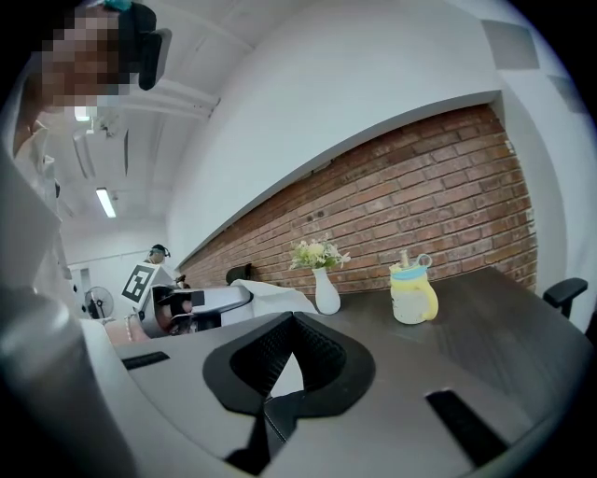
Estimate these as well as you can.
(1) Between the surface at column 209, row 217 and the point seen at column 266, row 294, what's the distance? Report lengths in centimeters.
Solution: 141.1 cm
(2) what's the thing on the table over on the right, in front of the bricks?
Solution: a yellow and white bottle with a blue rim
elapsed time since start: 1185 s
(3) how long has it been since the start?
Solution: 1185 seconds
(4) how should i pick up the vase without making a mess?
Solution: grip it gently around the white body and keep it upright so the flowers don't fall out.
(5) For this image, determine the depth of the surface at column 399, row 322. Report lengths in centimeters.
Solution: 34.0 cm
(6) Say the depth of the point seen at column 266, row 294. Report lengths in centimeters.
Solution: 16.0 cm
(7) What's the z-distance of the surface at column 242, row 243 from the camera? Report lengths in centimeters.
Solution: 118.9 cm
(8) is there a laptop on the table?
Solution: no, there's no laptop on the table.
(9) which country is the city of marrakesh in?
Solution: morocco
